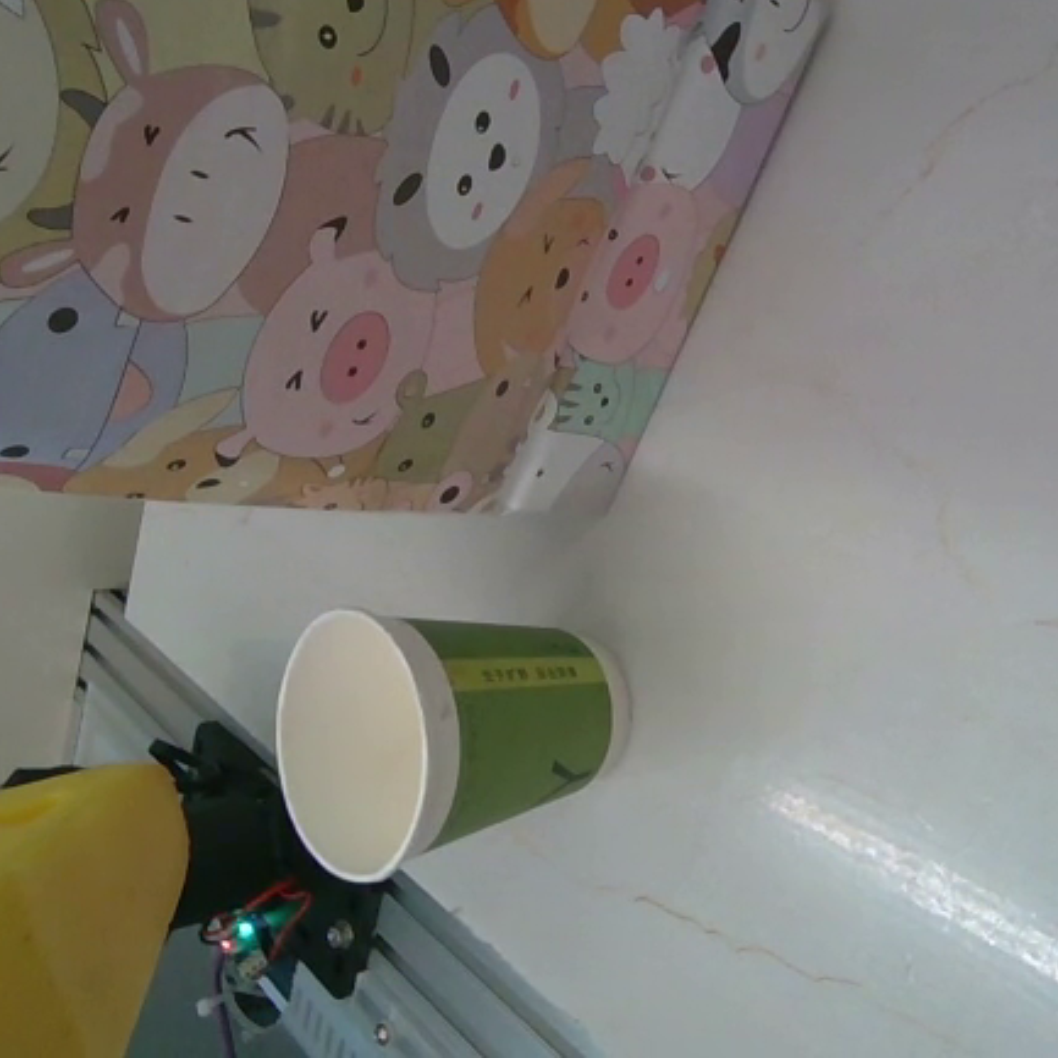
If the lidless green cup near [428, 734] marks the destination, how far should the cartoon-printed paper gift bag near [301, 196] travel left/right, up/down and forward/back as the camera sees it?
right: 0.6 inches, down: 5.6 inches, forward: 2.6 inches
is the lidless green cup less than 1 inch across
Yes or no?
no
